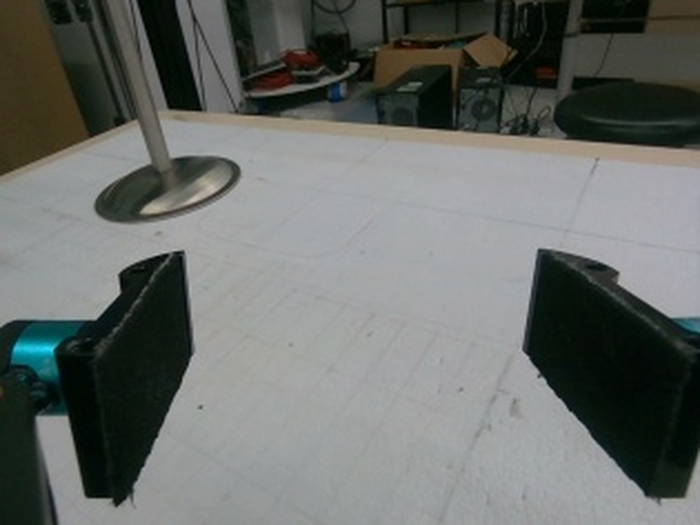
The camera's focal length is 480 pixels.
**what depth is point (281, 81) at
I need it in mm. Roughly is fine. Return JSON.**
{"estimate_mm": 3149}

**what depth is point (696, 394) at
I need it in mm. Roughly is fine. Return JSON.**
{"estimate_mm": 69}

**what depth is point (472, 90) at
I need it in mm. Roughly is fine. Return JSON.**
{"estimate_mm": 1883}

